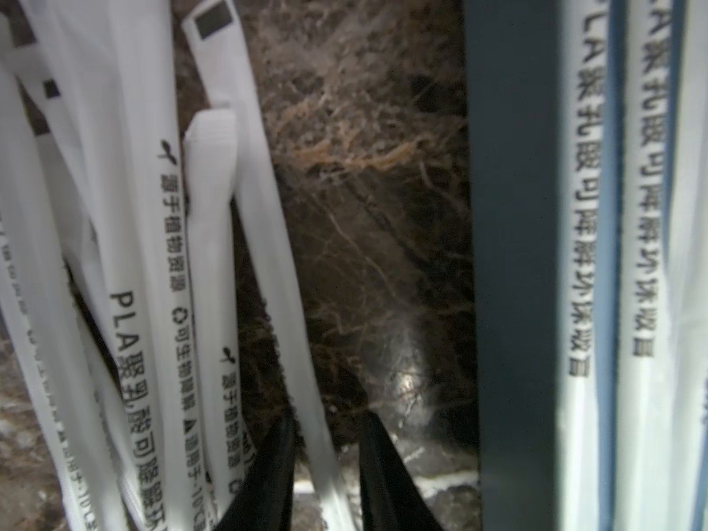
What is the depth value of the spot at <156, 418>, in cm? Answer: About 7.6 centimeters.
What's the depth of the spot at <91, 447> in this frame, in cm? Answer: About 7.7 centimeters.
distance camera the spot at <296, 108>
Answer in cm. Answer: About 7.8 centimeters.
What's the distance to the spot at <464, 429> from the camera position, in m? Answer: About 0.102 meters.
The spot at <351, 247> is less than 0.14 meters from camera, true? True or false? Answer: True.
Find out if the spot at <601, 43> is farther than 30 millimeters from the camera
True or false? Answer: True.
